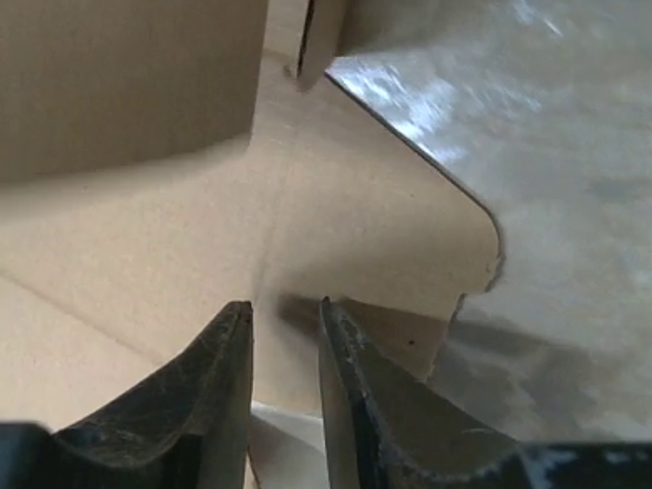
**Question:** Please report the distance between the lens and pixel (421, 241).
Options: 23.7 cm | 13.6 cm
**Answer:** 13.6 cm

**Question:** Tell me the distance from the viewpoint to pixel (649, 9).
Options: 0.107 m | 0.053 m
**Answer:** 0.107 m

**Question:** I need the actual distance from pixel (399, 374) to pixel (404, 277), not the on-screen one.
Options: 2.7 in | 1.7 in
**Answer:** 1.7 in

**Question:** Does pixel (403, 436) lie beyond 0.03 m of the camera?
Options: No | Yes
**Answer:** Yes

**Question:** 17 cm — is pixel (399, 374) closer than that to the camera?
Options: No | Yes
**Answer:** Yes

